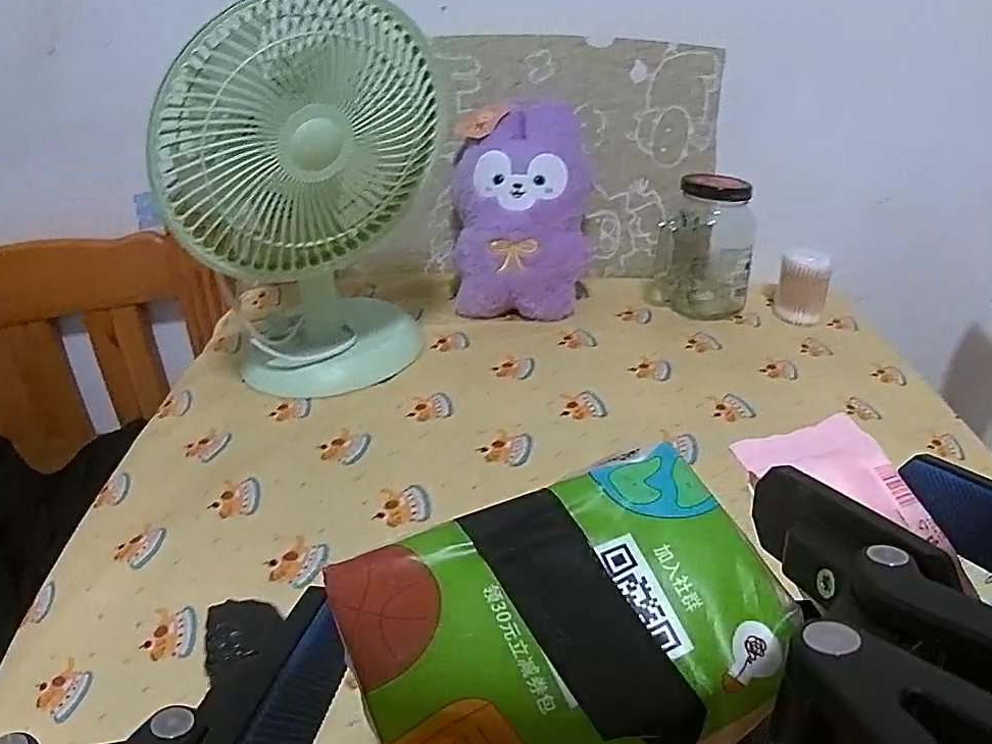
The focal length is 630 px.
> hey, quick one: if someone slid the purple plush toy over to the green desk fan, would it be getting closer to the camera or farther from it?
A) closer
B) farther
A
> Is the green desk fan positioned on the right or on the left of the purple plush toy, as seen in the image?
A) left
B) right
A
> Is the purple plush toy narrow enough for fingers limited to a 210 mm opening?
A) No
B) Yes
B
